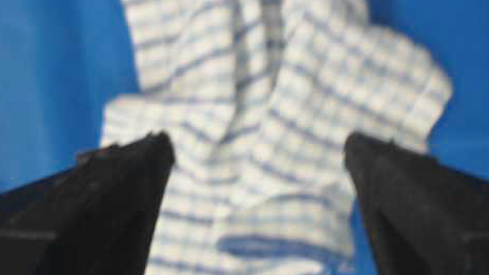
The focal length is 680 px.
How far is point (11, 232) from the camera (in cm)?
9.1
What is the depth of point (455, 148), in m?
0.39
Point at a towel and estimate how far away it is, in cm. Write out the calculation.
Pixel: (264, 62)
Opposite edges: (139, 92), (450, 87)
Size in pixels = √((450 - 139)² + (92 - 87)²) = 311 px
Physical size ≈ 17.4 cm
Distance from the camera = focal length · physical size / size in pixels = 680 · 17.4 / 311 = 38.0 cm
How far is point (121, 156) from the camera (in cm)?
13.2
